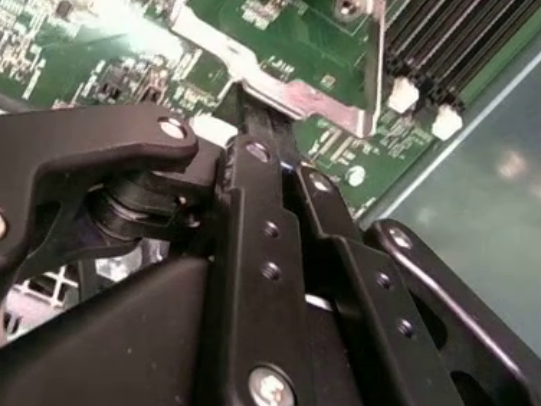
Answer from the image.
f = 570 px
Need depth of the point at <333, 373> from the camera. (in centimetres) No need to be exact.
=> 8 cm
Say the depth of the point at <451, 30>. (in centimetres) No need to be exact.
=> 20 cm
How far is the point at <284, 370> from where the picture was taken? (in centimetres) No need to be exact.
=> 7 cm
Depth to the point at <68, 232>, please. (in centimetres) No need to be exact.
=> 10 cm
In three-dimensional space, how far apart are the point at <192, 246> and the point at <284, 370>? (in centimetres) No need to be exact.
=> 5 cm
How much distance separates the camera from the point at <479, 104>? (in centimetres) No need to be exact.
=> 21 cm
